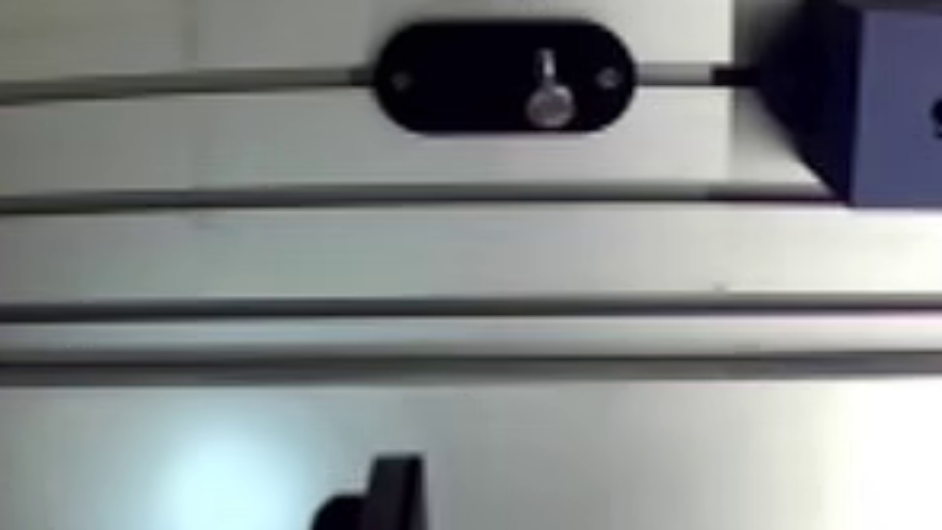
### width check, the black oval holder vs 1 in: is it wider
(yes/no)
Yes.

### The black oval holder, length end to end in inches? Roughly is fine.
4

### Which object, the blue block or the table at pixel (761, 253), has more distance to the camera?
table

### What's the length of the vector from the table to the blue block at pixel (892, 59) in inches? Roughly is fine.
5

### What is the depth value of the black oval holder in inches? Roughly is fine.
19

